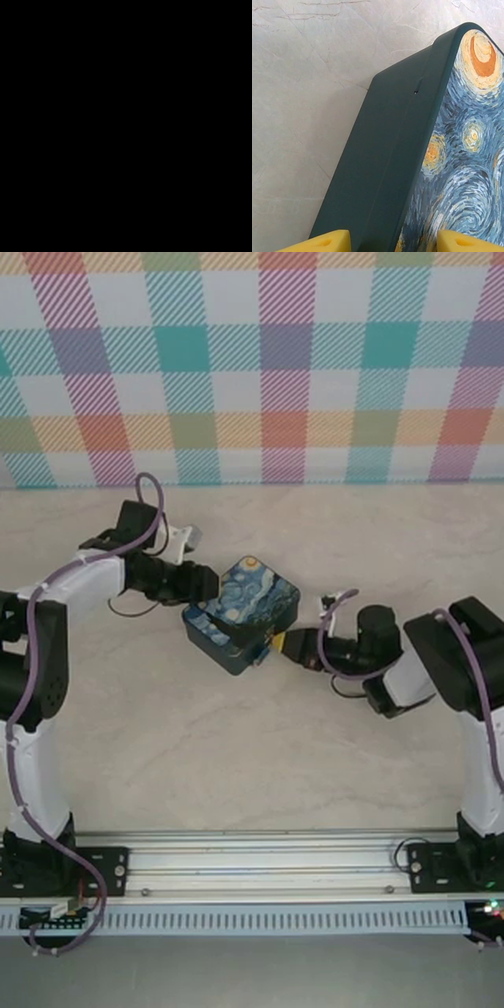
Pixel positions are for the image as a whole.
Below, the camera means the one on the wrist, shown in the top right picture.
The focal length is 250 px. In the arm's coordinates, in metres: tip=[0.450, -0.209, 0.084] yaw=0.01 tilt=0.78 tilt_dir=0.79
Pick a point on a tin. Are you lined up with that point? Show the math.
Tin: at (475, 156)
Going straight down, the gripper lands at: (392, 243)
Error right in the picture ≈ 0.036 m
Error up in the picture ≈ 0.033 m
Picture right, in the arm's axes = (cos(yaw), sin(yaw)) = (cos(0.01), sin(0.01)) = (1.000, 0.010)
Picture up, in the arm's axes = (-sin(yaw), cos(yaw)) = (-0.010, 1.000)
Move = error right × picture right + error up × picture up = 0.036 × (1.000, 0.010) + 0.033 × (-0.010, 1.000) = (0.036, 0.033) m
Target = tip + move = (0.450, -0.209) + (0.036, 0.033) = (0.486, -0.176) m
Length of the move = √(0.036² + 0.033²) = 0.049 m
Lined up (within 0.02 m)? 0.049 ≥ 0.02, so no
